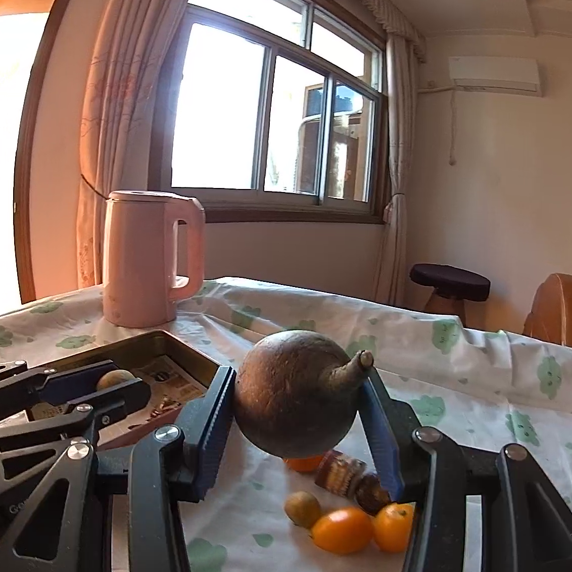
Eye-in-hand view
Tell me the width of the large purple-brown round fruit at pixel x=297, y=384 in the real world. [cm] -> 4.2 cm
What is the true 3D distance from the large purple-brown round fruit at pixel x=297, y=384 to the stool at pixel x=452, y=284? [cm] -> 202.6 cm
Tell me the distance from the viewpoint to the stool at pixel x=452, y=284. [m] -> 1.838 m
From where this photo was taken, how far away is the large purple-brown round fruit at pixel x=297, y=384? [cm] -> 9.5 cm
